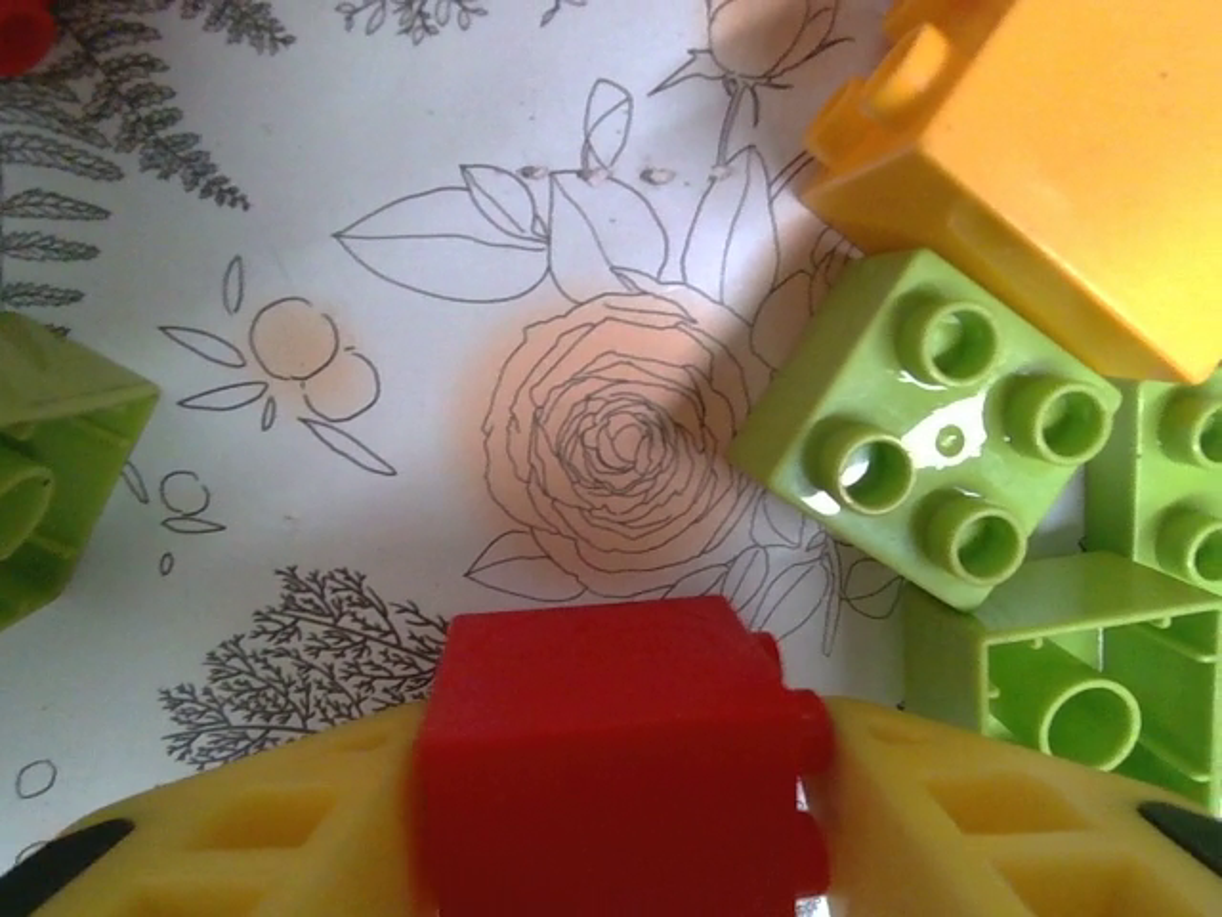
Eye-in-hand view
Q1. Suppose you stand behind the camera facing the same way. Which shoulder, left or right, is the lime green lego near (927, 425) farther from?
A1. left

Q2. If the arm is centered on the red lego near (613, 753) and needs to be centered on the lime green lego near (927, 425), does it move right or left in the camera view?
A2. right

